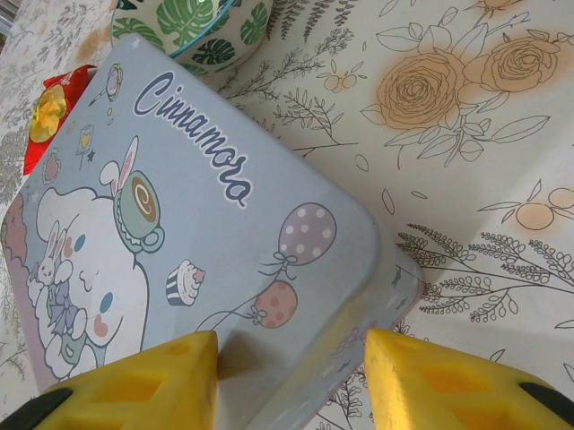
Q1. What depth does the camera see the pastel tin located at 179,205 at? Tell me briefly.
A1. 0.116 metres from the camera.

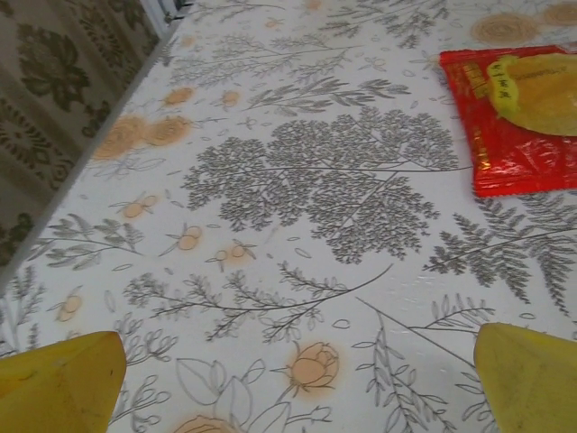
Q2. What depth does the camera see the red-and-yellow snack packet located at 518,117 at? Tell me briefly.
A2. 0.168 metres from the camera.

